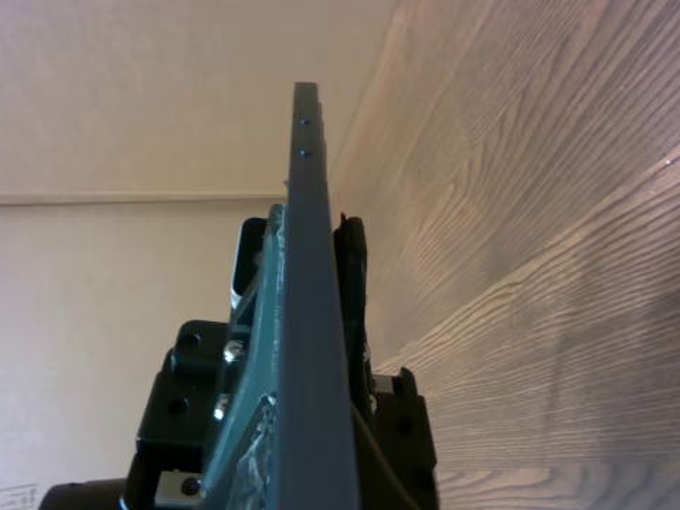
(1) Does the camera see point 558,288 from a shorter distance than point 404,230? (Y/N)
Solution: Y.
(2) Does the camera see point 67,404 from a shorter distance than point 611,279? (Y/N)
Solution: N.
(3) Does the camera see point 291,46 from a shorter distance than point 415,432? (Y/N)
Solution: N.
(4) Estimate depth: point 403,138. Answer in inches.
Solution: Approximately 23.4 in.
